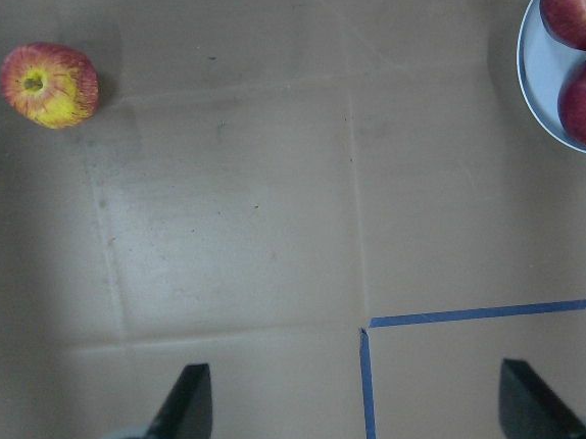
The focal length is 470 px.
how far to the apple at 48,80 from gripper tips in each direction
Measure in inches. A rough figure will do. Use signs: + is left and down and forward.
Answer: [9, -5, 9]
